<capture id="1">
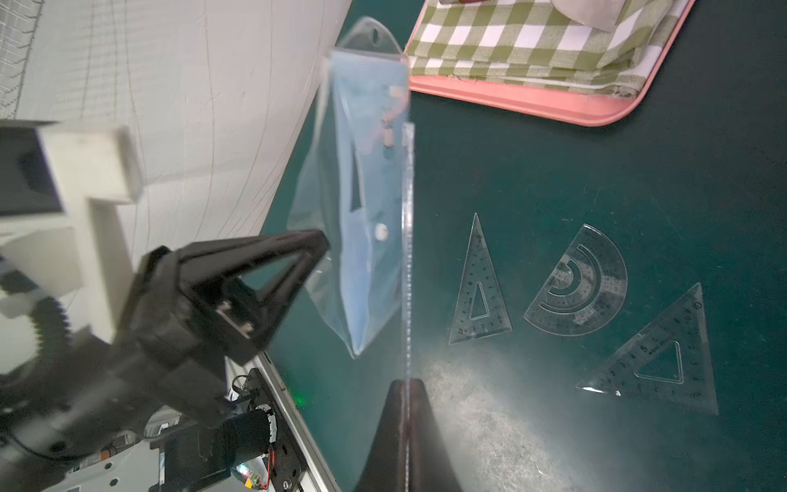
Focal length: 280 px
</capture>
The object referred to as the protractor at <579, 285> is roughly 8.8 centimetres long.
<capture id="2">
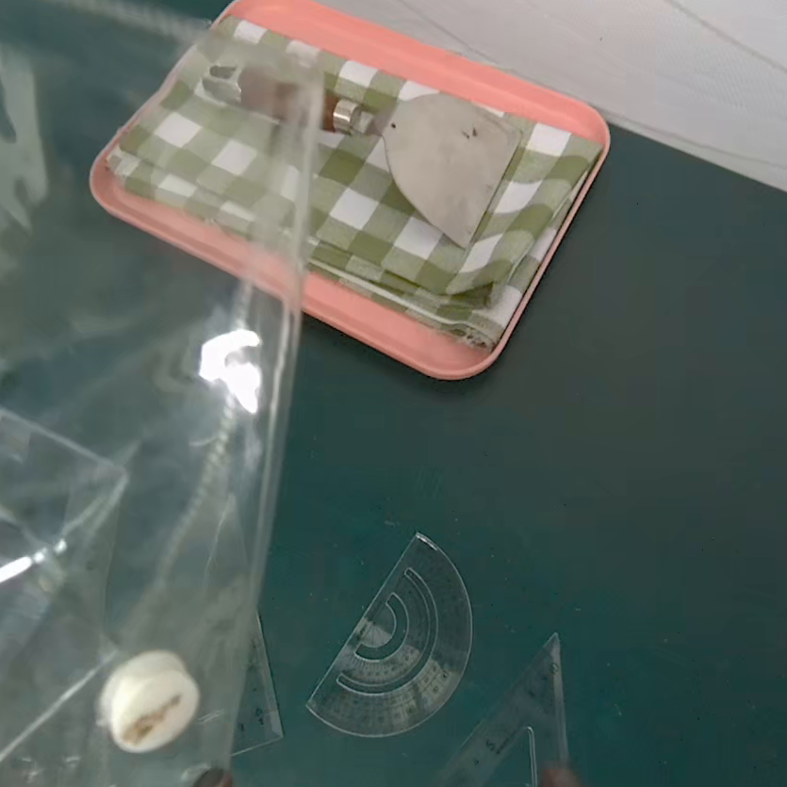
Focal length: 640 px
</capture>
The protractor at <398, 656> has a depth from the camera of 32.6 centimetres.
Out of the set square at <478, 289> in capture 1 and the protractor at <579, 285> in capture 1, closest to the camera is the protractor.
